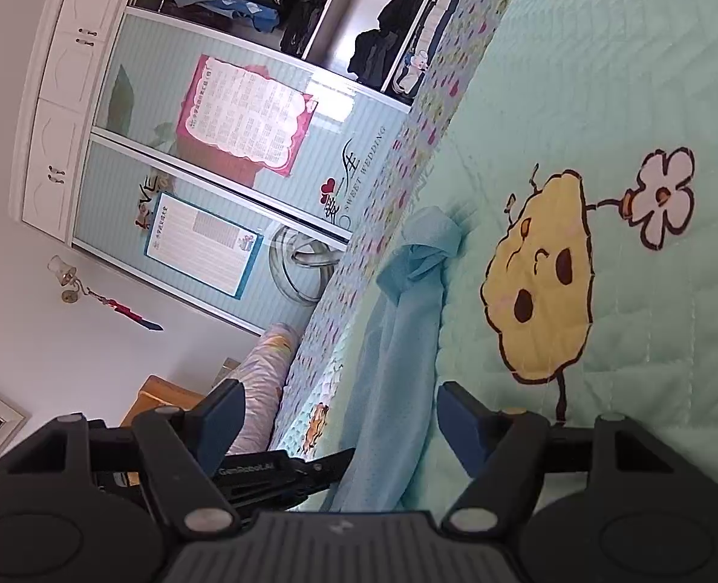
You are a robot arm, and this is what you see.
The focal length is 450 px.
**Of the point at (203, 342) and the point at (688, 255), which is a longer way from the camera? Tell me briefly.**
Looks like the point at (203, 342).

**How far into the scene is the point at (177, 379), counting from the camera? Answer in m. Tell me briefly.**
Looks like 2.037 m.

**From this vantage point, how far off is the point at (639, 33)? Answer in m. Answer in a sentence.**
That's 0.126 m.

**Next, the distance between the point at (688, 255) and the point at (98, 231). Answer in m. Tell me briefly.**
Roughly 2.856 m in a straight line.

**Looking at this photo, what's the depth of the point at (98, 231)? Answer in m. Answer in a sentence.**
The point at (98, 231) sits about 2.387 m away.

**What is the distance between the camera and the point at (462, 442)? Answer in m. Answer in a sentence.**
It's roughly 0.106 m from the lens.

**Work out how far the point at (698, 449) is from the camera's viewpoint. Answer in m. Answer in a sentence.**
It's roughly 0.064 m from the lens.

